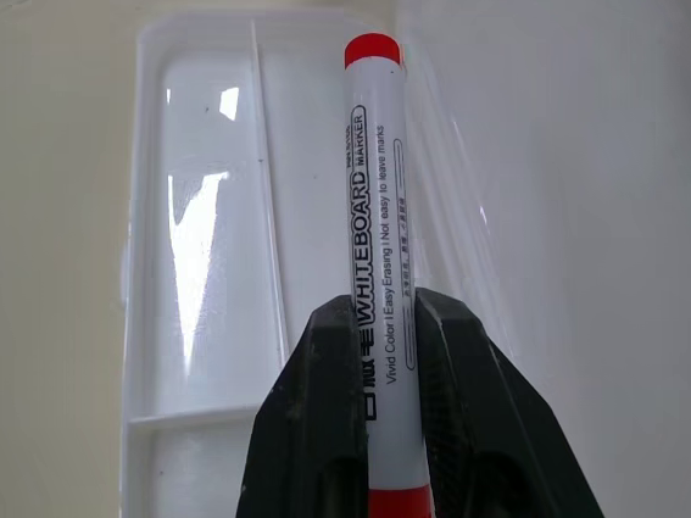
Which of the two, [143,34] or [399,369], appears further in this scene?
[143,34]

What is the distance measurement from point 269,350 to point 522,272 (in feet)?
0.237

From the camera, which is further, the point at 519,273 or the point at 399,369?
the point at 519,273

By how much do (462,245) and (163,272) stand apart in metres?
0.090

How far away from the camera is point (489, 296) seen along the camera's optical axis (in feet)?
0.448

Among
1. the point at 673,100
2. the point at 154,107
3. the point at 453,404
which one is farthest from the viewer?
the point at 154,107

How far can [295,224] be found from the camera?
153 millimetres

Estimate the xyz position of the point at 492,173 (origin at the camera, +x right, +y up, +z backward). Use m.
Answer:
(0.042, 0.024, -0.137)

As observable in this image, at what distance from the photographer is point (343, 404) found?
65 millimetres

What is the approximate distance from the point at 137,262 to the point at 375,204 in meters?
0.083

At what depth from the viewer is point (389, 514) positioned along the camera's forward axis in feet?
0.259

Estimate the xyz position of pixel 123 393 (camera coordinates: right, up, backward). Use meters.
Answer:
(-0.060, -0.036, -0.128)

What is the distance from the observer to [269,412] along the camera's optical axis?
66 millimetres

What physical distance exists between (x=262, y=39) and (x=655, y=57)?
0.459 feet

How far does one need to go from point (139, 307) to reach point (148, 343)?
1.1 cm

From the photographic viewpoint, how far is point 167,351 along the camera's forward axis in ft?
0.434

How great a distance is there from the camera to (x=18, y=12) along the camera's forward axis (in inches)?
7.18

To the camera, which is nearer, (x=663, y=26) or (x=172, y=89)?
(x=663, y=26)

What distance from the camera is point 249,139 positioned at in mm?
165

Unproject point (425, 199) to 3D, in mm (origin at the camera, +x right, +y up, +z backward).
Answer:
(27, 20, -159)

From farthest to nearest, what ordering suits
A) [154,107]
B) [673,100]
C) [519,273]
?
[154,107], [519,273], [673,100]

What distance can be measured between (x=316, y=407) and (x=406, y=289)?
33 mm

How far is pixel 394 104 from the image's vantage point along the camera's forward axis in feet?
0.319
